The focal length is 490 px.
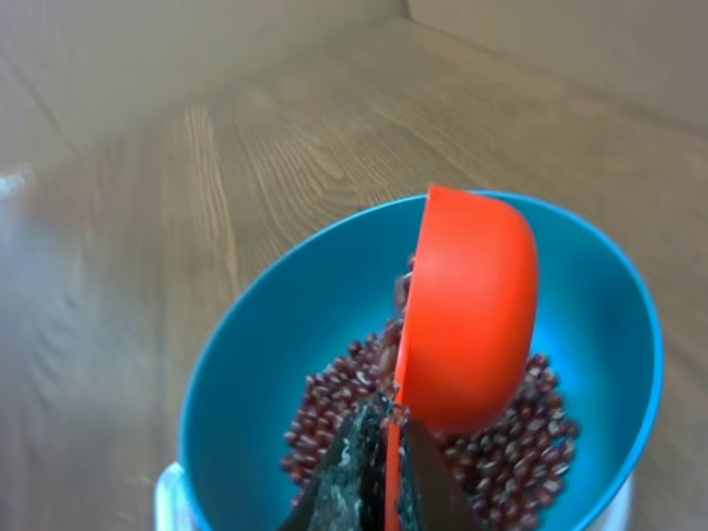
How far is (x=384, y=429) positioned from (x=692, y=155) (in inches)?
14.67

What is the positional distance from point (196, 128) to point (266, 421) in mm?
647

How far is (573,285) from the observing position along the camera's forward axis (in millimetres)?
193

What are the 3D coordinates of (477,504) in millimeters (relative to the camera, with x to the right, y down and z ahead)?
(45, 86, 173)

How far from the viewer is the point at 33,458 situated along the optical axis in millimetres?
346

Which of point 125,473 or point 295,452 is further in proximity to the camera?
point 125,473

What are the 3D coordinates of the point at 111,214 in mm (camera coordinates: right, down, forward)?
(-293, -62, 620)

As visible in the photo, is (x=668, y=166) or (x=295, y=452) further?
(x=668, y=166)

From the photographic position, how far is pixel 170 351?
0.380m

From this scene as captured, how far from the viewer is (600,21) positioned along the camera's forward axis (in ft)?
1.345

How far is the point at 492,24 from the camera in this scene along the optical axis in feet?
1.933

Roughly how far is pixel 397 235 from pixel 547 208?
2.94 inches

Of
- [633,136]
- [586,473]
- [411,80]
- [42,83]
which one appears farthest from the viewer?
[42,83]

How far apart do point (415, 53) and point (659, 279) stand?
545 millimetres

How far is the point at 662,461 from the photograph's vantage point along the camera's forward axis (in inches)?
7.99

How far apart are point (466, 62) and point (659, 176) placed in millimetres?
352

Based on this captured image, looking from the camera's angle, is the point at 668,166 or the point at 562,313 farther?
the point at 668,166

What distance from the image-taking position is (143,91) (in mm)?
846

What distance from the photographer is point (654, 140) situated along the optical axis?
14.55 inches

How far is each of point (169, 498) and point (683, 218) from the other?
1.143ft

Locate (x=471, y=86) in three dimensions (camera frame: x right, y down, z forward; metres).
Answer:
(0.137, -0.209, 0.558)

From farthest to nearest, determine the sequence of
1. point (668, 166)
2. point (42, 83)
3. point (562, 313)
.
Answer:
point (42, 83)
point (668, 166)
point (562, 313)

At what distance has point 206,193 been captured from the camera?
57.4 cm
